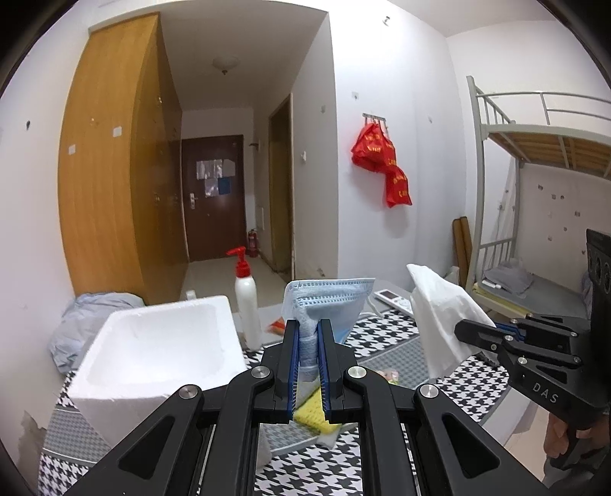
[request] Does the point at (173,242) lie farther from the camera than the point at (241,190)?
[reply] no
[request] how much farther is the point at (407,250) compared to the point at (329,349)
I need it in m. Digits only.
[reply] 1.69
[request] The point at (438,97) and the point at (223,115): which of them is farther from the lens?
[reply] point at (223,115)
[request] Can you estimate how far the point at (329,349) is from the point at (438,254) (m)? Digits only.
[reply] 2.27
[request] Tell me the distance from the viewpoint to the point at (438,254). I need it in m. Digits only.
[reply] 1.99
